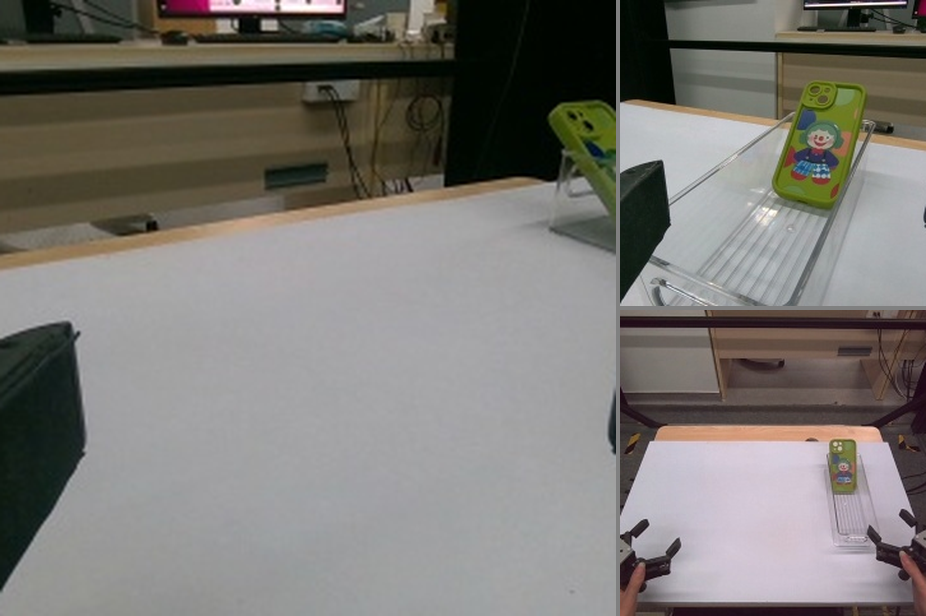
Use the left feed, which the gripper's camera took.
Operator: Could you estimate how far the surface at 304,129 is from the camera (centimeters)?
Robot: 164.0 cm.
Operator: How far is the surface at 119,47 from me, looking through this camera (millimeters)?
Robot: Roughly 1332 mm.
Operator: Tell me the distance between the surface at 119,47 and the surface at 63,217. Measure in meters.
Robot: Roughly 0.445 m.
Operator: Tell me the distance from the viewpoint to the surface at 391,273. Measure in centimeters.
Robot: Roughly 42.9 cm.
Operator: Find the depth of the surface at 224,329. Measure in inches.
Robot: 13.5 in or so.
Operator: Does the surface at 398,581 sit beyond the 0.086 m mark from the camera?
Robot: Yes
